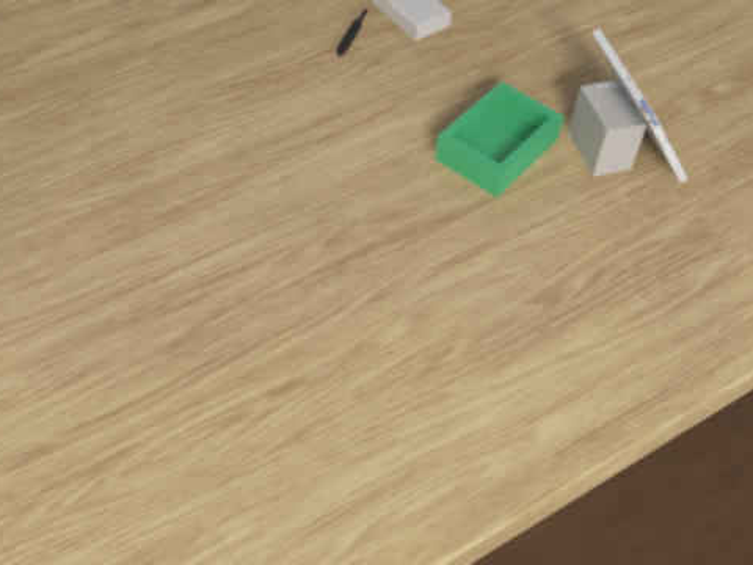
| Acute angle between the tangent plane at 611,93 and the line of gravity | 90 degrees |
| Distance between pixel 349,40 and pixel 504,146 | 0.158m |
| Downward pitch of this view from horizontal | 52 degrees |
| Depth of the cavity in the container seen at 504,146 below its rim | 0.017m |
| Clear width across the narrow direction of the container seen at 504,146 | 0.042m |
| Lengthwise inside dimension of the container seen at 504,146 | 0.065m |
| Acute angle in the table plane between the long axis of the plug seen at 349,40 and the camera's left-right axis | 70 degrees |
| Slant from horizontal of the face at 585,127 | 90 degrees |
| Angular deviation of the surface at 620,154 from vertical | 0 degrees |
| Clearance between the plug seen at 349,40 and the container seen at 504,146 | 0.119m |
